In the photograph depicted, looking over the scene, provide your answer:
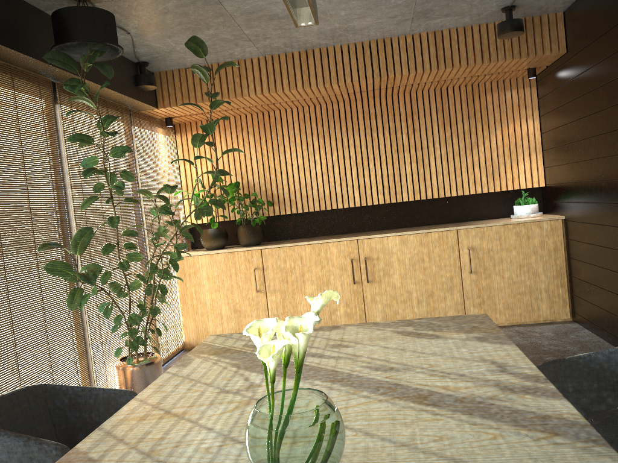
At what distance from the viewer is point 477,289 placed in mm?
6547

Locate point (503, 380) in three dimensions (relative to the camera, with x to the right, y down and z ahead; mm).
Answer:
(800, 612, 2200)

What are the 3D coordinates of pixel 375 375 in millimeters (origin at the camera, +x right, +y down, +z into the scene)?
(302, 655, 2426)

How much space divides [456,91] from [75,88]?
15.9ft

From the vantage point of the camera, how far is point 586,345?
545 centimetres

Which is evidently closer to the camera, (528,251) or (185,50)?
(185,50)

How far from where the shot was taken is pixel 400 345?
2.87m

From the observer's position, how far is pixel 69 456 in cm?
192

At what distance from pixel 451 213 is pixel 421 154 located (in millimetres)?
927

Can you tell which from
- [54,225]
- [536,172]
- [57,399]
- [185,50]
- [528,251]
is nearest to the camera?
[57,399]

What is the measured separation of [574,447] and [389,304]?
511 centimetres

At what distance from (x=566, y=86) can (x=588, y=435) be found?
16.9ft

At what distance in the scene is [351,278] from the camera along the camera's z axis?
6730 millimetres

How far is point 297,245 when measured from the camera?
22.3ft

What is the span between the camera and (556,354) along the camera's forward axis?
5273mm

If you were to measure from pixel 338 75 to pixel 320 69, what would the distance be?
0.22 m

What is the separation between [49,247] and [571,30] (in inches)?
213

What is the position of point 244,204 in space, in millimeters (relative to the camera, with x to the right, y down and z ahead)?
(-900, -384, 7491)

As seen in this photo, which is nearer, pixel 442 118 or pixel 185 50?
pixel 185 50

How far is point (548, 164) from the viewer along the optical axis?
6.76 m

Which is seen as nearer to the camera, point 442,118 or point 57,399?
point 57,399

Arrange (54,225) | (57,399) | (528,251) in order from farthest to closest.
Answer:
(528,251) > (54,225) > (57,399)

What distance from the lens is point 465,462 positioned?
1.57 meters
